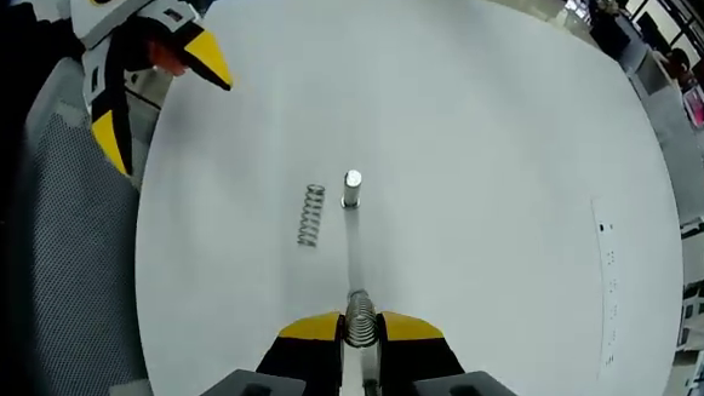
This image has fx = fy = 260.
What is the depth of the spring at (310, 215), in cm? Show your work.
True span ≈ 5.3 cm
Edges: (306, 245), (316, 185)
Span in the image = √((316 - 306)² + (245 - 185)²) = 61 px
Depth = focal length · true span / span in the image = 260 · 5.3 / 61 = 22.6 cm
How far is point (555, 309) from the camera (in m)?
0.197
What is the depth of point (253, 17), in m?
0.304
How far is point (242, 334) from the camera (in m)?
0.186
